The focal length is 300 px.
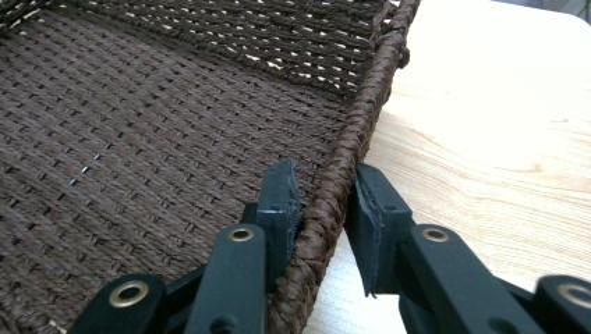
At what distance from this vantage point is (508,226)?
0.676 feet

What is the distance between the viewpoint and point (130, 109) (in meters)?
0.244

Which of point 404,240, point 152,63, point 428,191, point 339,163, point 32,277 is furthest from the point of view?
point 152,63

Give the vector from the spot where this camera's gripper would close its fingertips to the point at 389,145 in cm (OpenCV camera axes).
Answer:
(6.7, -2.4, 13.1)

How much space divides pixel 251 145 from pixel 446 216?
5.80 inches

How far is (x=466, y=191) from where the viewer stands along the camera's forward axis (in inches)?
8.68

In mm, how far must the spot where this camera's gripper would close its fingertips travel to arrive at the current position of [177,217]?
121

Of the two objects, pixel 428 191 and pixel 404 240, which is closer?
pixel 404 240

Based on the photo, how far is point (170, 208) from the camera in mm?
199

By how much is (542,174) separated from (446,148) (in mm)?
71

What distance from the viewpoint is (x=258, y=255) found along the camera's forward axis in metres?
0.065

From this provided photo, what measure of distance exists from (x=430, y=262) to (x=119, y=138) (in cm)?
23.6

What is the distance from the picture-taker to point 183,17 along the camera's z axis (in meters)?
0.275

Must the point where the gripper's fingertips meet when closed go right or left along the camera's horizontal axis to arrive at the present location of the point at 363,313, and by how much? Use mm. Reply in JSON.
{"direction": "right", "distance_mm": 31}

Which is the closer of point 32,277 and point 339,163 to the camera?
point 339,163

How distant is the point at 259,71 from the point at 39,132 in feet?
0.587

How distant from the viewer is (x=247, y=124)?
0.772 feet

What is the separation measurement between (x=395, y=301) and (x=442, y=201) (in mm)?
81

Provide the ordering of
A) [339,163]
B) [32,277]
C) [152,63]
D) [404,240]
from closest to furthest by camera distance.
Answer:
1. [404,240]
2. [339,163]
3. [32,277]
4. [152,63]

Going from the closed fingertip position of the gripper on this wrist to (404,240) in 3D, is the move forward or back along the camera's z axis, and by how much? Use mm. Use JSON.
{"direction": "back", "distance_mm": 36}

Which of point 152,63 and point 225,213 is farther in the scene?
point 152,63

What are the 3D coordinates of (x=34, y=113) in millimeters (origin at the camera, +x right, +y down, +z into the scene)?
(-209, -43, 241)

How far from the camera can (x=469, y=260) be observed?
0.062 m

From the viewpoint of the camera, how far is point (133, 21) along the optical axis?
0.301 metres

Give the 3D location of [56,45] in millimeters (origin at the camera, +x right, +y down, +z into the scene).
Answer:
(-225, -115, 284)

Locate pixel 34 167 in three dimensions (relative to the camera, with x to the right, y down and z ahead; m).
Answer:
(-0.186, 0.001, 0.214)

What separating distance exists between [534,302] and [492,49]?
0.331m
